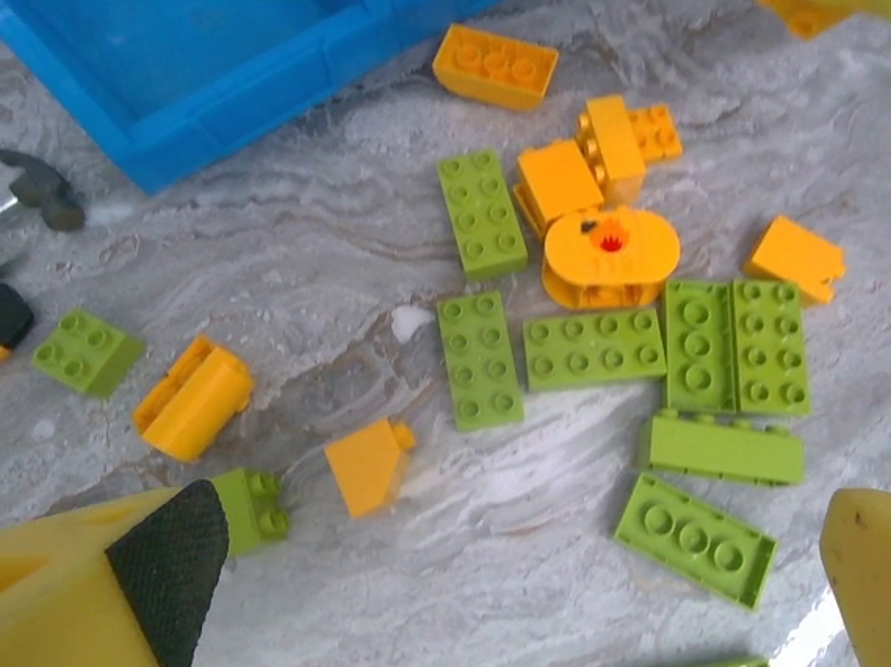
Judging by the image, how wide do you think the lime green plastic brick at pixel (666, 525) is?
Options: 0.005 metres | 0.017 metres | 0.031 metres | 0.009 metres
0.031 metres
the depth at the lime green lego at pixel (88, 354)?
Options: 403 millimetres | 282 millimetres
282 millimetres
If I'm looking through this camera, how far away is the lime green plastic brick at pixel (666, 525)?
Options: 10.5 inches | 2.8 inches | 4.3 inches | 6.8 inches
10.5 inches
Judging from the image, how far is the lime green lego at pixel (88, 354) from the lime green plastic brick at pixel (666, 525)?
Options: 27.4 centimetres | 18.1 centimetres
27.4 centimetres
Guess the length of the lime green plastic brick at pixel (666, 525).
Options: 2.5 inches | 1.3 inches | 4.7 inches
2.5 inches
